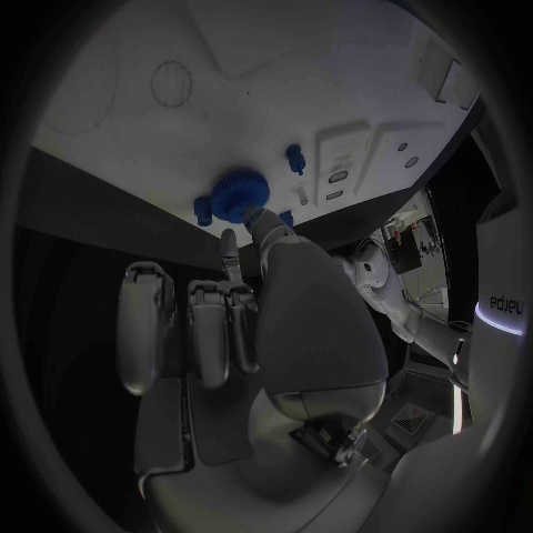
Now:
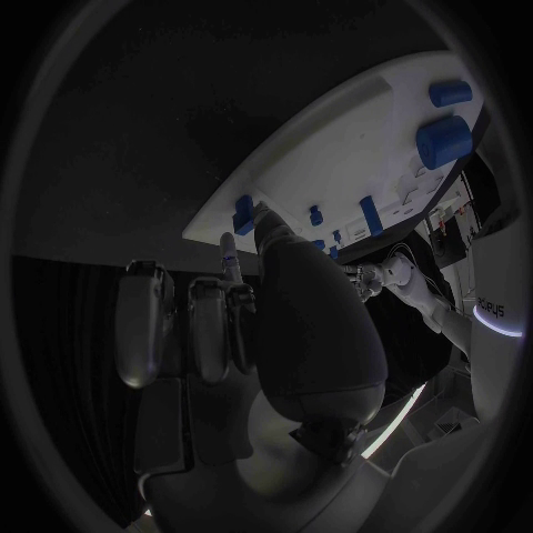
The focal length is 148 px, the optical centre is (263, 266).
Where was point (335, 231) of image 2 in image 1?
[293, 146]
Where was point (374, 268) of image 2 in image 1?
[343, 260]
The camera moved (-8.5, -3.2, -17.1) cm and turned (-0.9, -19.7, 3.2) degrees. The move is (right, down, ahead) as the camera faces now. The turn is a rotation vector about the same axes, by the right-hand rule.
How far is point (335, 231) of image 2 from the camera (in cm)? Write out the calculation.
Same point in image 1: (293, 146)
Lens distortion: too large to triangulate
Depth ≈ 26.6 cm
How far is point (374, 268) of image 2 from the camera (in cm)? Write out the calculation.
Same point in image 1: (343, 260)
Lens distortion: too large to triangulate
Depth ≈ 40.1 cm
